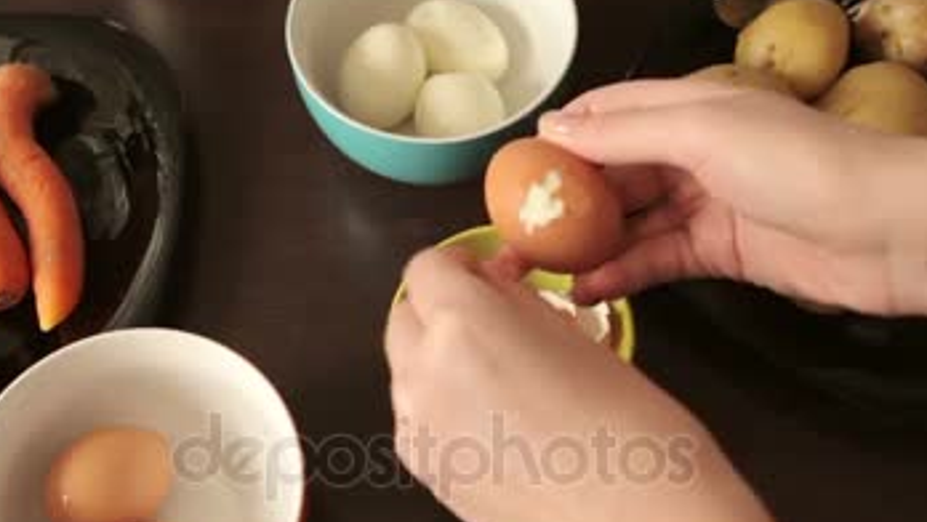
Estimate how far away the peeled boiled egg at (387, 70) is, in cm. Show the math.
Opposite edges: (385, 22), (385, 131)
Actual span ≈ 8.3 cm
Apparent span = 131 - 22 = 109 px
Focal length ≈ 1020 px
Depth = focal length × actual span / apparent span = 1020 × 8.3 / 109 = 77.7 cm
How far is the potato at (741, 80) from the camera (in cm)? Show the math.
Opposite edges: (688, 75), (794, 93)
Actual span ≈ 7.4 cm
Apparent span = √((794 - 688)² + (93 - 75)²) = 108 px
Depth = focal length × actual span / apparent span = 1020 × 7.4 / 108 = 69.9 cm
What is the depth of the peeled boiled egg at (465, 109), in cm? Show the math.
Opposite edges: (414, 108), (506, 108)
Actual span ≈ 6.9 cm
Apparent span = 506 - 414 = 92 px
Depth = focal length × actual span / apparent span = 1020 × 6.9 / 92 = 76.5 cm
